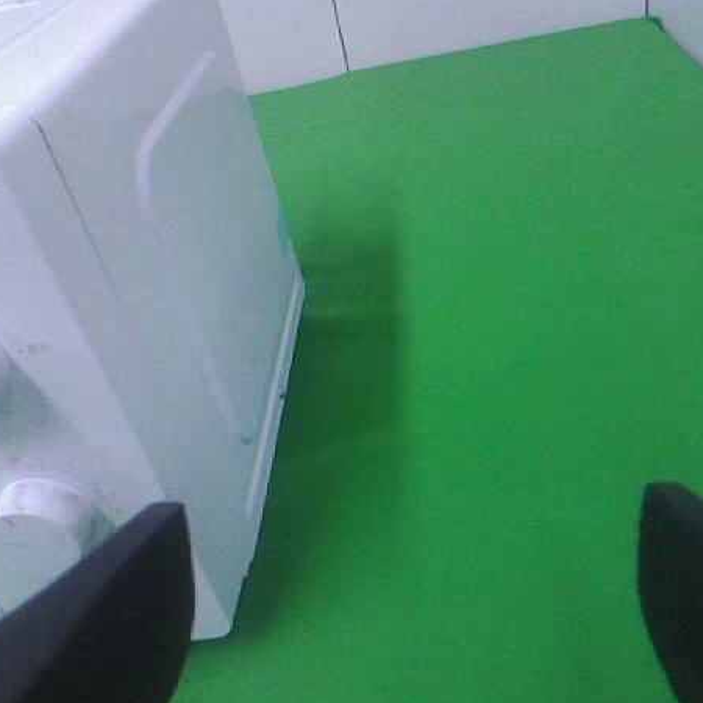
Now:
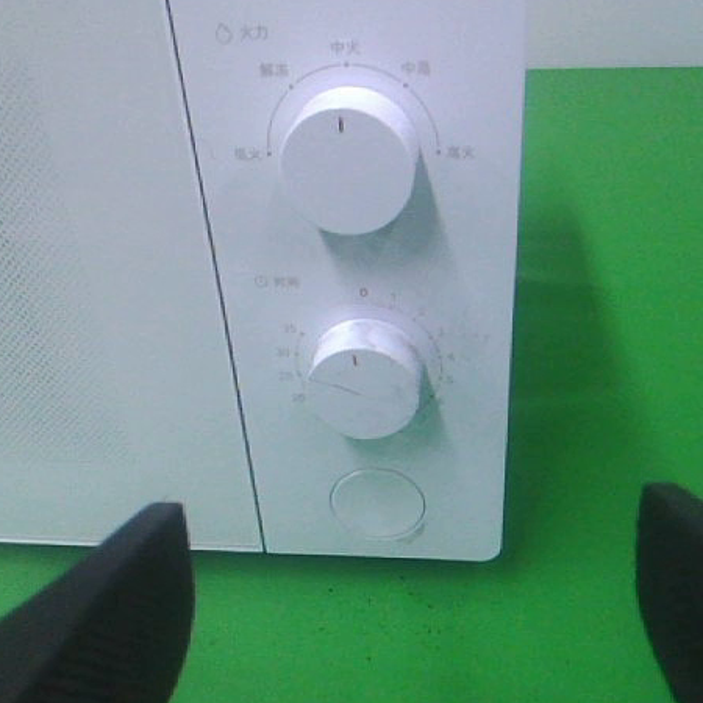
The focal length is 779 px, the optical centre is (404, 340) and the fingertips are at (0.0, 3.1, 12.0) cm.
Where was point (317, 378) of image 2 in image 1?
out of view
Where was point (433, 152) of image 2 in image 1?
[15, 351]
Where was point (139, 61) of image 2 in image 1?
out of view
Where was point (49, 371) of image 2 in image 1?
out of view
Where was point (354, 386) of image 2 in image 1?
[20, 541]
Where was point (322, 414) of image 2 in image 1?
[6, 563]
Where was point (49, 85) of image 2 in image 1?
out of view
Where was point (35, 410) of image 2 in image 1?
out of view
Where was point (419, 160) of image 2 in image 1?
[3, 361]
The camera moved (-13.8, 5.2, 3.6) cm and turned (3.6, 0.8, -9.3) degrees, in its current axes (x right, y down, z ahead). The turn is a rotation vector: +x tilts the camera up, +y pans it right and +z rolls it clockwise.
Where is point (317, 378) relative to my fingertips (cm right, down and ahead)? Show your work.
Match in image 1: out of view, so can't triangulate
Depth by eye ≈ 24.2 cm
Right of the camera = (x − centre x) × depth / focal length = (317 − 404) × 24.2 / 779 = -2.7 cm
Down from the camera = (y − centre y) × depth / focal length = (378 − 340) × 24.2 / 779 = 1.2 cm
From the fingertips = (right, down, depth) − fingertips = (-2.7, 1.2, 24.2) − (0.0, 3.1, 12.0) = (-2.7, -1.9, 12.2) cm
Between the fingers? no
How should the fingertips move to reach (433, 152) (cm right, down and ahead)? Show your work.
Match in image 1: (15, 351)
Lens distortion: small
With the camera's turn undone = (15, 351) rotated by (-3.6, -0.8, 9.3) degrees = (1, 336)
Disparity in x = 1 − 433 = -432 px
Pixels from centre = 1 − 404 = -403 px
Depth = (focal length × move right − pixels from centre × move ahead) / disparity = (779 × (-13.8) − (-403) × 3.6) / (-432) = (-10750.2 − (-1450.8)) / (-432) = -9299.4 / (-432) = 21.5 cm
Right of the camera = (x − centre x) × depth / focal length = (433 − 404) × 21.5 / 779 = 0.8 cm
Down from the camera = (y − centre y) × depth / focal length = (152 − 340) × 21.5 / 779 = -5.2 cm
From the fingertips = (right, down, depth) − fingertips = (0.8, -5.2, 21.5) − (0.0, 3.1, 12.0) = (0.8, -8.3, 9.5) cm
Between the fingers? no
